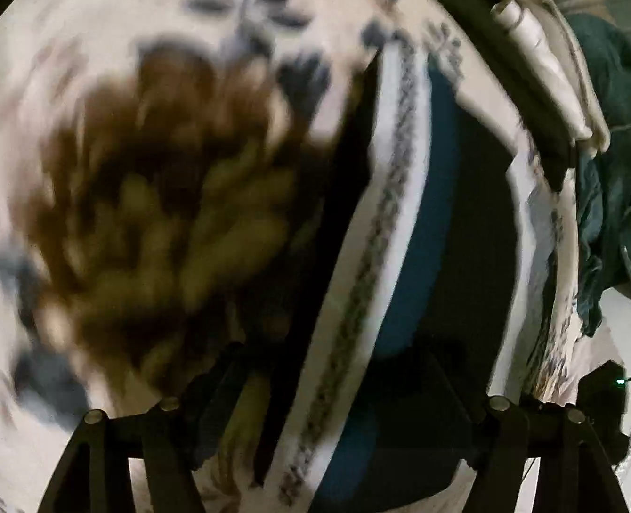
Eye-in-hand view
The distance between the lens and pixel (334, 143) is 14.2 cm.
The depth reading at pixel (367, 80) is 14.8 cm.
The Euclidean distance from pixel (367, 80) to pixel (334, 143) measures 5.1 cm.
